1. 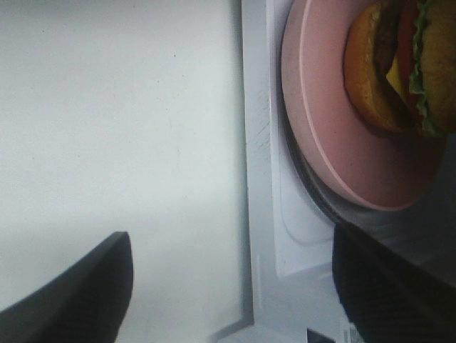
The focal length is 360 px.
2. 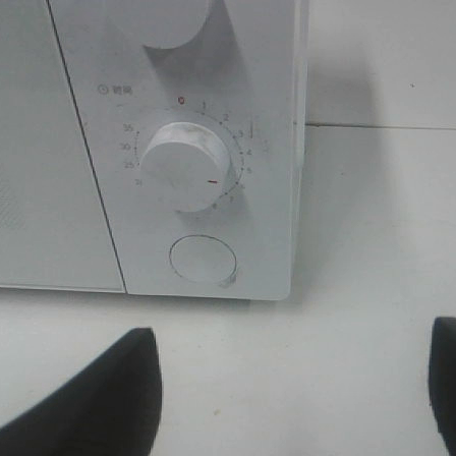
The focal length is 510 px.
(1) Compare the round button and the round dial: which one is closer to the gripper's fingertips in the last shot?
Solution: The round dial
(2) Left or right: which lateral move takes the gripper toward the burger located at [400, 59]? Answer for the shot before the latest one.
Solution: Right
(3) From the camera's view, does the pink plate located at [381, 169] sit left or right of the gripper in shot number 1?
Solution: Right
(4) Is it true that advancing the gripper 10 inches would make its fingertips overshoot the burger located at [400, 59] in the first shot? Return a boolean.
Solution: True
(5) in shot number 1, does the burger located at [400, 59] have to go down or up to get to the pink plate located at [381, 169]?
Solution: Down
